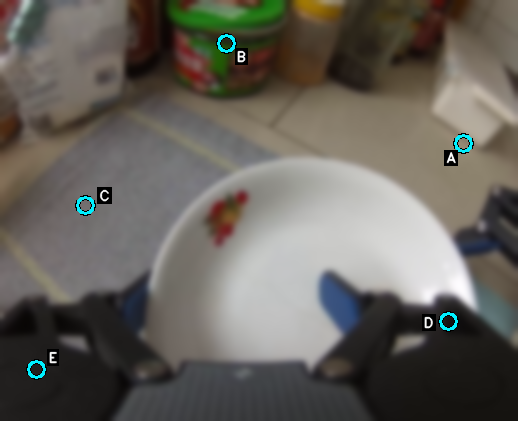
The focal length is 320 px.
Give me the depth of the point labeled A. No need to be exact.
Roughly 32cm.
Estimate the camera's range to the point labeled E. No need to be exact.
The depth is 5cm.
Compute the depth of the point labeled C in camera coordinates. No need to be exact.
About 19cm.
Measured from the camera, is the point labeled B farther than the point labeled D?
Yep
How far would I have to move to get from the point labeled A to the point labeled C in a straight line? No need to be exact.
My estimate is 40cm.
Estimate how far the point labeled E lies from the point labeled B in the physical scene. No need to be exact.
Somewhere around 24cm.
